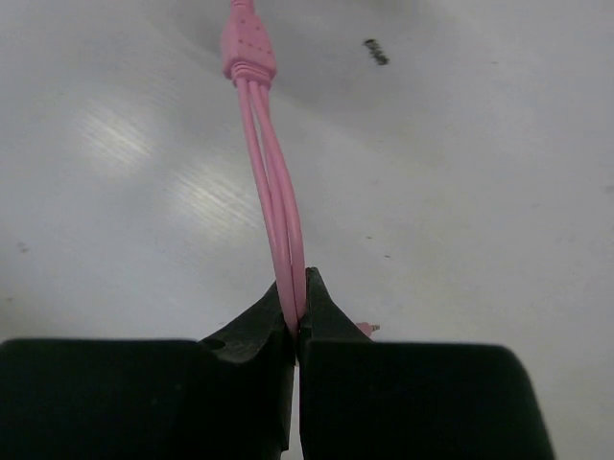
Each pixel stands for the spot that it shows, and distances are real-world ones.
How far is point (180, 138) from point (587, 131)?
0.38m

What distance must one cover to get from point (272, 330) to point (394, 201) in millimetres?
265

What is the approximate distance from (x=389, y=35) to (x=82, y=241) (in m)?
0.32

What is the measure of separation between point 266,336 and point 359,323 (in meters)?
0.25

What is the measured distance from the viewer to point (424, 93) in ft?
1.14

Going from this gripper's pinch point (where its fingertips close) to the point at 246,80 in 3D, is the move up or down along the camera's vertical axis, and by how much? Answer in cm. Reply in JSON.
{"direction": "up", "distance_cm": 7.7}

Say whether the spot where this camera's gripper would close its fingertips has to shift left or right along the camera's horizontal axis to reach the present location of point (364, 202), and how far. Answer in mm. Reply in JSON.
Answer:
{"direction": "right", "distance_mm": 48}

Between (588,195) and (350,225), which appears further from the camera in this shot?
(588,195)

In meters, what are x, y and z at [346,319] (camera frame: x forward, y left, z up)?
(0.092, -0.008, -0.023)

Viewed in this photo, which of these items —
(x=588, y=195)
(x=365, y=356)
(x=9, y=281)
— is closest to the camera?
(x=365, y=356)

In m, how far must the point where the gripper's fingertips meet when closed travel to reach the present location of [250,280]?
0.17

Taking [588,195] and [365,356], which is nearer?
[365,356]

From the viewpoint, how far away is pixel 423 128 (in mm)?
343

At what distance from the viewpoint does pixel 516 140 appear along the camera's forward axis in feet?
1.16

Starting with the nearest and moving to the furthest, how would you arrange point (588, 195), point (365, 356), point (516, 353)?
point (365, 356), point (516, 353), point (588, 195)

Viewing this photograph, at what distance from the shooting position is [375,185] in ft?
1.09

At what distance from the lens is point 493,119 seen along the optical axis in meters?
0.35

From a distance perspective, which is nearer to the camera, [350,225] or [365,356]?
[365,356]

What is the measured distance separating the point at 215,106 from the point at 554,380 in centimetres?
38.8

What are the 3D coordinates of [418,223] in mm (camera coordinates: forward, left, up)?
(334, -92, 3)

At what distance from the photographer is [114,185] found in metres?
0.30

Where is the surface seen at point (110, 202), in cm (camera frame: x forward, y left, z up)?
(30.1, 16.5, 2.0)

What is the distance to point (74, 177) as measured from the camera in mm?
299

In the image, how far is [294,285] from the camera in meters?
0.12

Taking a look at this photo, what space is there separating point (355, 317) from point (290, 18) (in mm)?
270

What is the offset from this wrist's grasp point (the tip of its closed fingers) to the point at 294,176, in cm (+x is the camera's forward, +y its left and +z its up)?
(17.4, 1.2, 6.2)

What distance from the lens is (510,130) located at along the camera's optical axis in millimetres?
355
